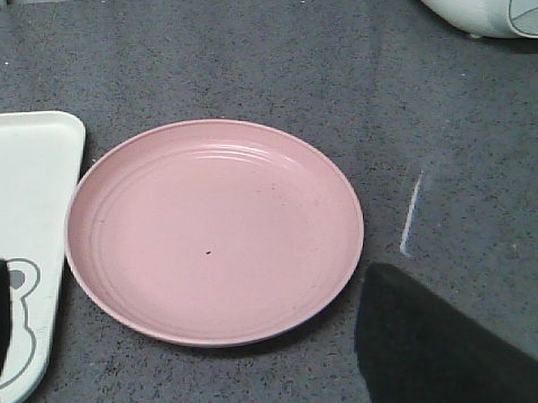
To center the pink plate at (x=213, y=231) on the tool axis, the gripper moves 2 centimetres to the right and 11 centimetres down.
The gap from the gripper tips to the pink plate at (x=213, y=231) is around 27 centimetres.
